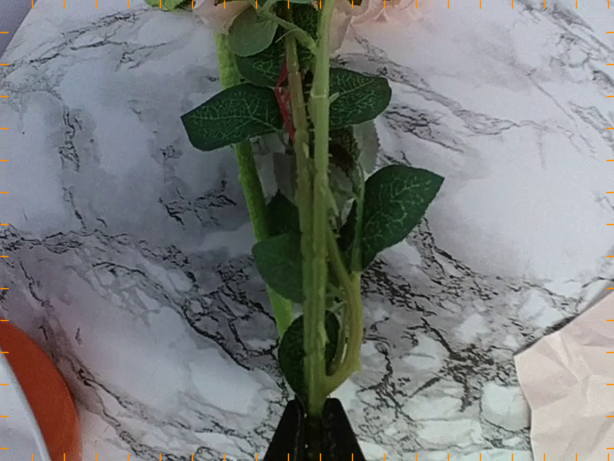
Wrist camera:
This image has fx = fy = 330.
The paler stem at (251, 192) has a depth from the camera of 13.8 centimeters.
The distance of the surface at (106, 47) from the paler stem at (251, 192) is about 13.7 centimeters.
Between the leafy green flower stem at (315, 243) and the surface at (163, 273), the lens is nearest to the leafy green flower stem at (315, 243).
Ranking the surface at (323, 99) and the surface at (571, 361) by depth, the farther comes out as the surface at (571, 361).
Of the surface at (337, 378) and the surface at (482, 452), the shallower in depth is the surface at (337, 378).
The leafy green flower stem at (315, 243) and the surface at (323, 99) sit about 3.9 centimeters from each other.
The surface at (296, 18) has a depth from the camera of 9.5 centimeters.
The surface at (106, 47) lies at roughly 15.6 centimeters from the camera.
